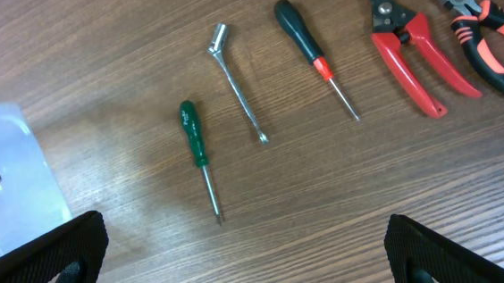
Operator: Is the silver wrench at (219, 37) beyond a 12 centimetres straight-line reach from the fingertips of the gripper?
[A] Yes [B] No
Robot: [A]
Operator: With respect to the picture, does the orange-handled pliers at (485, 14) head down or up to reach the green screwdriver at (189, 117)?
[A] down [B] up
Robot: [A]
Operator: Pretend the robot grabs the green screwdriver at (189, 117) and brings it to the orange-handled pliers at (485, 14). Does the gripper carry it left or right in the frame?
[A] right [B] left
Robot: [A]
